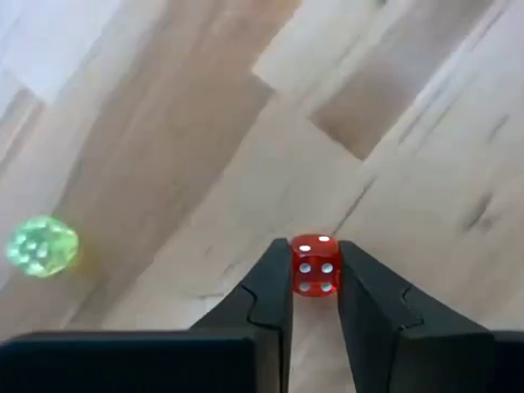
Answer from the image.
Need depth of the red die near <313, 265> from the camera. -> approx. 9.5 cm
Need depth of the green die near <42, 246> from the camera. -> approx. 11.5 cm
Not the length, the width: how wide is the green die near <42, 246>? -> approx. 2.1 cm
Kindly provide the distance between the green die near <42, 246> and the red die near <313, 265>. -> approx. 8.9 cm
